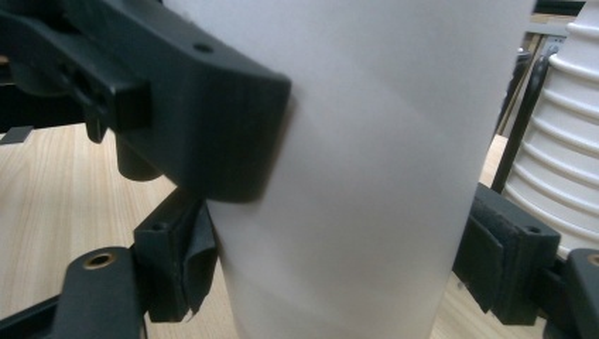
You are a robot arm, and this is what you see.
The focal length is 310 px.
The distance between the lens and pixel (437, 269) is 6.6 cm.
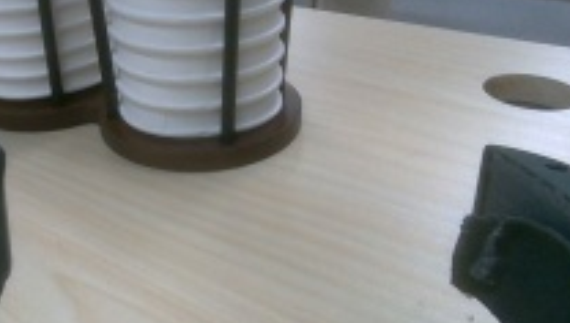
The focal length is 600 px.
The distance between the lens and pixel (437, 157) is 29.0 cm.
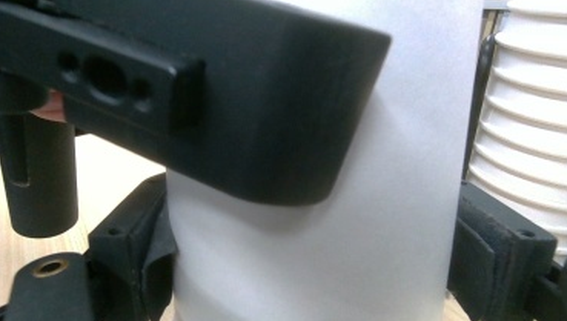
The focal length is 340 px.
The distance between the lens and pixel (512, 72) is 17.3 cm.
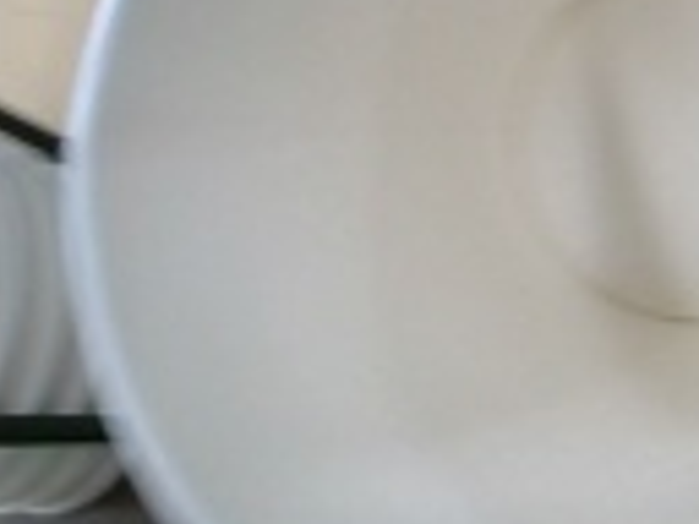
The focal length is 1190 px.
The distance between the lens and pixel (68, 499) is 28.5 cm.
